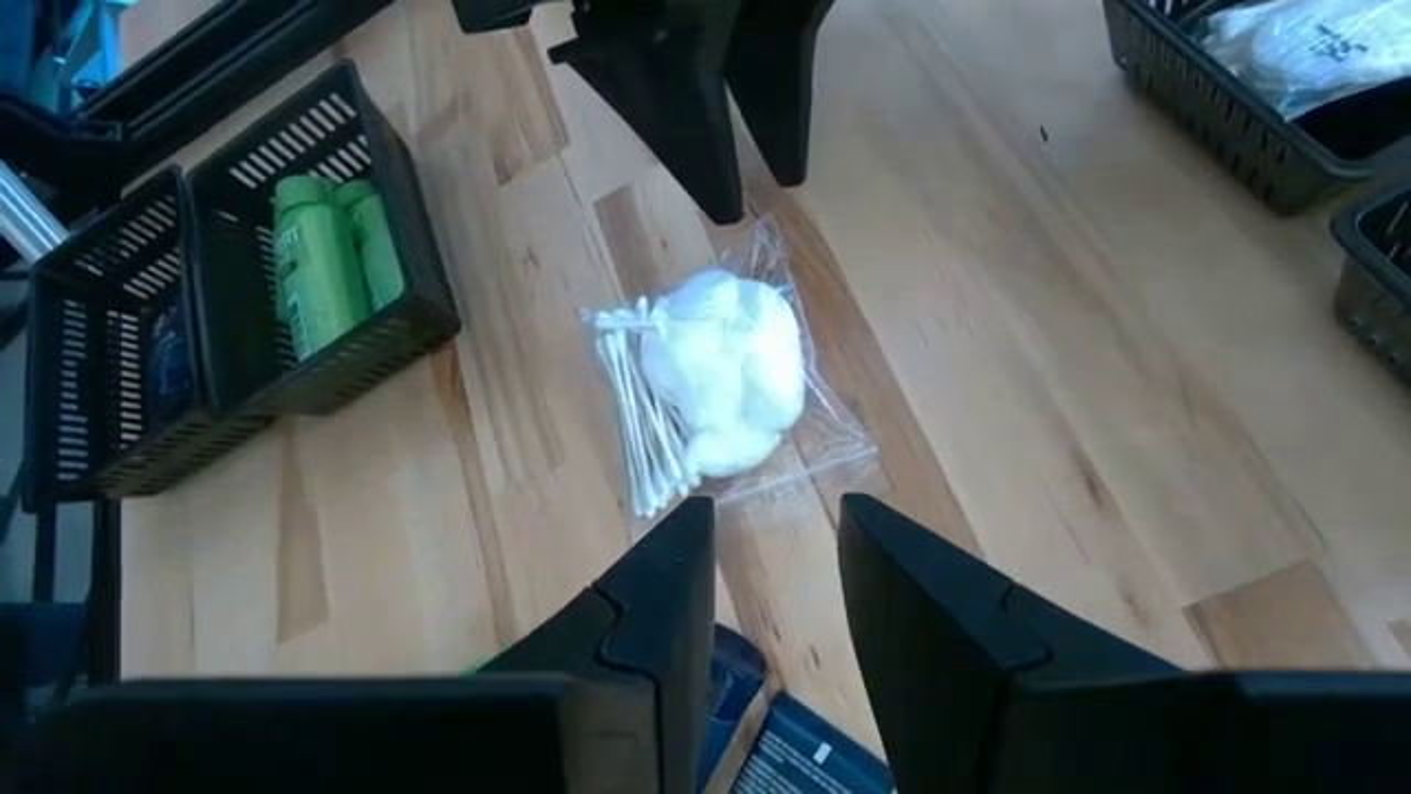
Tell me if the green bottle seen at (316, 254) would slide into a 0.07 meters opening without touching the sides. True or false? -> true
What's the distance from my viewpoint to the green bottle seen at (316, 254) in metres? -> 0.323 meters
